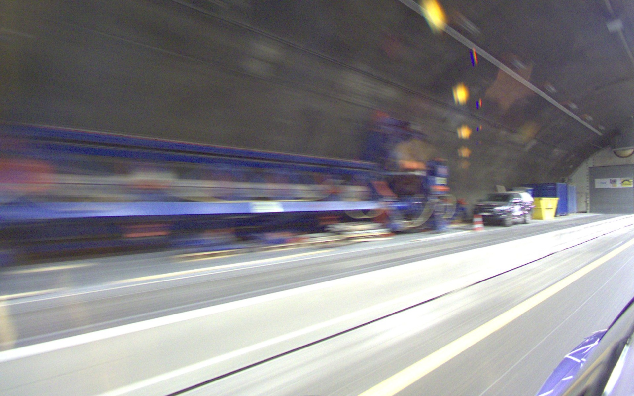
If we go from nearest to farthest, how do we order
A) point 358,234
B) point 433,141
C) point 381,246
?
point 381,246
point 358,234
point 433,141

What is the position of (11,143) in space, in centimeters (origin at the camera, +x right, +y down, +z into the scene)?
(-536, -88, 583)

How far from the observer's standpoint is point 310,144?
41.9ft

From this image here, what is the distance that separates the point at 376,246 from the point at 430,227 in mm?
6547

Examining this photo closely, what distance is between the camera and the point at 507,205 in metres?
16.8

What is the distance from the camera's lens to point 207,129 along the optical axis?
1010cm

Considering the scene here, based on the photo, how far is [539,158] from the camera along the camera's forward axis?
2804 cm

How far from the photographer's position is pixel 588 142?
31150mm

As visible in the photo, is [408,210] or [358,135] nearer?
[408,210]

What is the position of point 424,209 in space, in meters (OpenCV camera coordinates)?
(5.10, 0.66, 14.96)

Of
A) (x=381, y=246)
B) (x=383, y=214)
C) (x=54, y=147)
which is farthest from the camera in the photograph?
(x=383, y=214)

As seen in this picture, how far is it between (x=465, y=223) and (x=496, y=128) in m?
6.70

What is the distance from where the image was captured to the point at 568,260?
301 inches

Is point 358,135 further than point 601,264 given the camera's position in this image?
Yes

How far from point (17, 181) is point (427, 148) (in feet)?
54.6

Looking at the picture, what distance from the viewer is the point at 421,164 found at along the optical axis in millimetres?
13210

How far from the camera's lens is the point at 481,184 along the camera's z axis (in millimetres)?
23466

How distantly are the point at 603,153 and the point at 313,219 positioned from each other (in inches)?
1554

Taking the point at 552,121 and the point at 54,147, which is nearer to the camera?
the point at 54,147

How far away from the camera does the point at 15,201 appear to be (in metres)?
5.61

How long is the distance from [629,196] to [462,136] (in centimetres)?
2858

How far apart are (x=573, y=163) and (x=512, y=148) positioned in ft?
55.4

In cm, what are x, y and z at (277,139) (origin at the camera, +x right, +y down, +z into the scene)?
(-127, -190, 1178)
